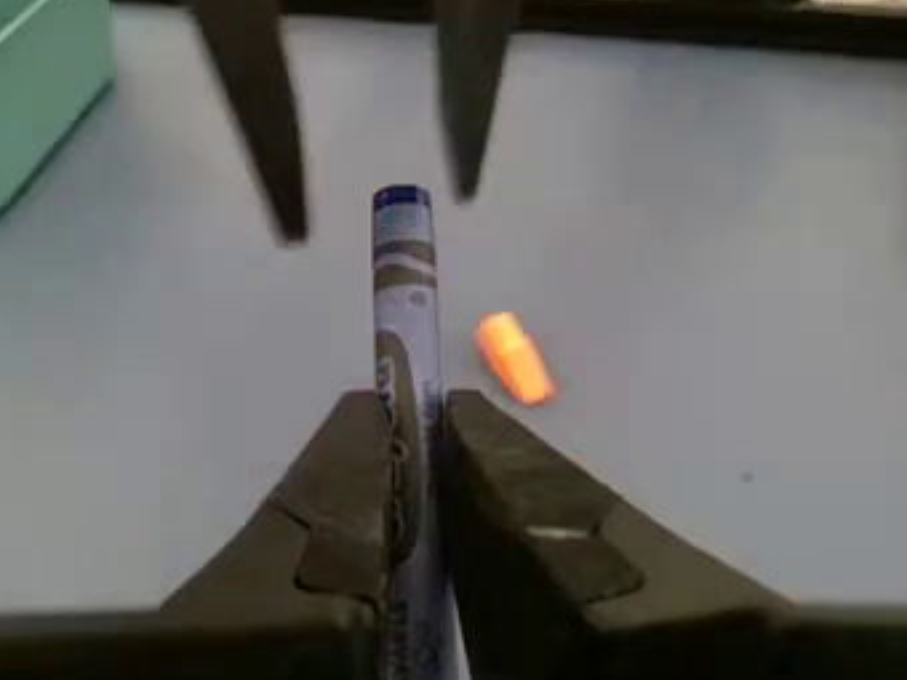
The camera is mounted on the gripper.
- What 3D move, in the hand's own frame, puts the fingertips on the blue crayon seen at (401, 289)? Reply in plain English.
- Seen from the gripper's frame, the fingertips reach the blue crayon seen at (401, 289) by moving 0.1 cm left, 1.8 cm up and 0.9 cm forward.
